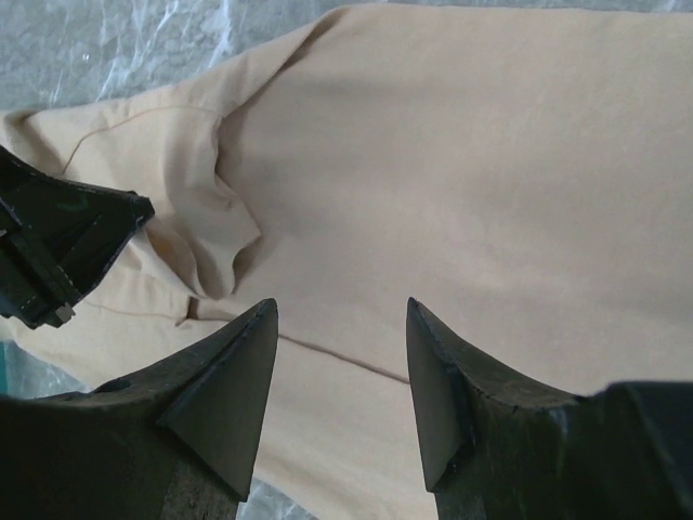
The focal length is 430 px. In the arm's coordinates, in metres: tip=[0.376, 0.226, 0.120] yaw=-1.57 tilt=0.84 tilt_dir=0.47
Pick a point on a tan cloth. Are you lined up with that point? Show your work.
Tan cloth: pixel (482, 163)
Going straight down, the gripper lands at: (431, 266)
Error right in the image ≈ 0.026 m
Error up in the image ≈ 0.056 m
Image right, in the arm's axes = (cos(yaw), sin(yaw)) = (cos(-1.57), sin(-1.57)) = (0.001, -1.000)
Image up, in the arm's axes = (-sin(yaw), cos(yaw)) = (1.000, 0.001)
Move = error right × image right + error up × image up = 0.026 × (0.001, -1.000) + 0.056 × (1.000, 0.001) = (0.056, -0.026) m
Target = tip + move = (0.376, 0.226) + (0.056, -0.026) = (0.432, 0.200) m
Distance to move = √(0.056² + (-0.026)²) = 0.062 m
Lined up (within 0.02 m)? 0.062 ≥ 0.02, so no
